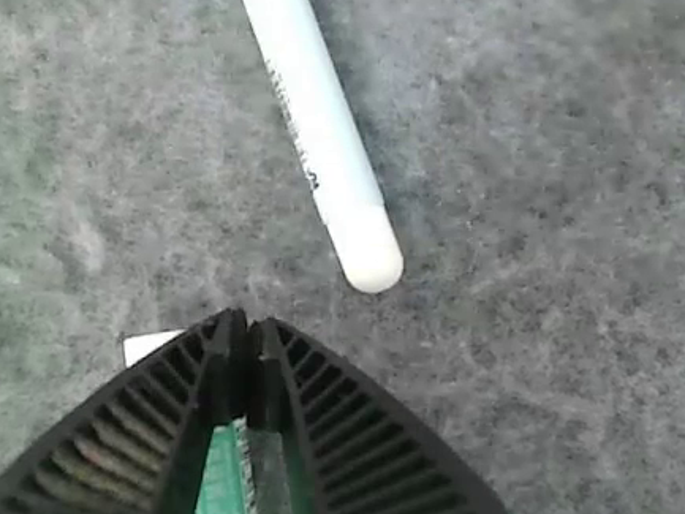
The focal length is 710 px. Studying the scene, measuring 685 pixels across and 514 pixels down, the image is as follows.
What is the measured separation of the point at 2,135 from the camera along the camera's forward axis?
0.460ft

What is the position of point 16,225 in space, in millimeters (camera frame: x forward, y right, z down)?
(139, -65, -6)

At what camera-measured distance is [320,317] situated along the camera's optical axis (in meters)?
0.14

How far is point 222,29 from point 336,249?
0.05 metres

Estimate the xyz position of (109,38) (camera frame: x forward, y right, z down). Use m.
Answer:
(0.143, -0.048, -0.045)

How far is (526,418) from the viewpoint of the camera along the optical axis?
0.14m

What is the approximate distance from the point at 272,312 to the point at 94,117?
2.11 inches

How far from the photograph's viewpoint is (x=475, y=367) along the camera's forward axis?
14.0 cm

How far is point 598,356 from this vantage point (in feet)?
0.46

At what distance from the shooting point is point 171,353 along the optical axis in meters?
0.12

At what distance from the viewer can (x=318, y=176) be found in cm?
13.1

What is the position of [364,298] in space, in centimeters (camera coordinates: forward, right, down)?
(14.0, 0.4, 0.8)

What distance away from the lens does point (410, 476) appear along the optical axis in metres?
0.09

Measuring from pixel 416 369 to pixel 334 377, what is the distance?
0.03 meters

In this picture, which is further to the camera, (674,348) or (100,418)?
(674,348)

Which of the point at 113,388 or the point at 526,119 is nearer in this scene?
the point at 113,388

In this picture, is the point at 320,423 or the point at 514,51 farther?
the point at 514,51

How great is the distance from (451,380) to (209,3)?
90 mm

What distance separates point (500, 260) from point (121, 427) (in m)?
0.08

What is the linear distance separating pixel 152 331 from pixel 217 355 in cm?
2.8

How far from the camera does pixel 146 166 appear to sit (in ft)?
0.46
